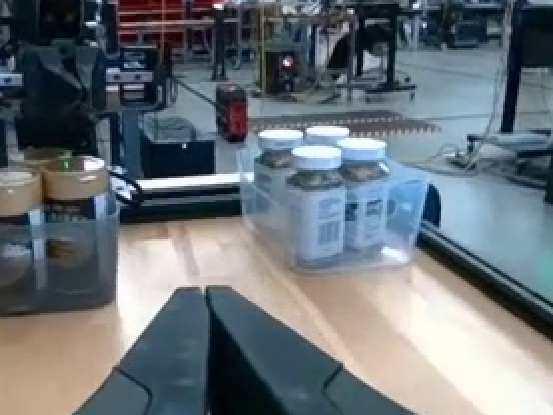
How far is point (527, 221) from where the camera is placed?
3.562m

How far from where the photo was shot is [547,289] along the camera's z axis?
274.3cm

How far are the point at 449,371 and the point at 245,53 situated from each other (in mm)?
4877

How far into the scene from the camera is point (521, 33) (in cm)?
408.8

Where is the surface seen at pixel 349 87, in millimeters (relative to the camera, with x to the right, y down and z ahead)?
(513, -900, 5153)

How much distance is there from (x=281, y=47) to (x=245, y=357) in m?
5.113

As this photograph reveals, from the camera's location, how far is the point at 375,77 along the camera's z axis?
17.581 feet

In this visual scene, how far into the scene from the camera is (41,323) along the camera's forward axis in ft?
1.670

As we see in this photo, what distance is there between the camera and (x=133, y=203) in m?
0.765

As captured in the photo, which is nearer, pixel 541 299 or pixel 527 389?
pixel 527 389

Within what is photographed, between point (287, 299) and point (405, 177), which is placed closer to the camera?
point (287, 299)

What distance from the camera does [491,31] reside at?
5494mm

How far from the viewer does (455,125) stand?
4.824 meters

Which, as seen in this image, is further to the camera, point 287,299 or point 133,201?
point 133,201

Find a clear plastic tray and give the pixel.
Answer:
[407, 223]

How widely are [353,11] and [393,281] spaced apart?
15.454 ft

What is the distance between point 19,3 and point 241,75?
181.49 inches

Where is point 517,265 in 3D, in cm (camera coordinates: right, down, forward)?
(97.5, 24.4, 299.0)
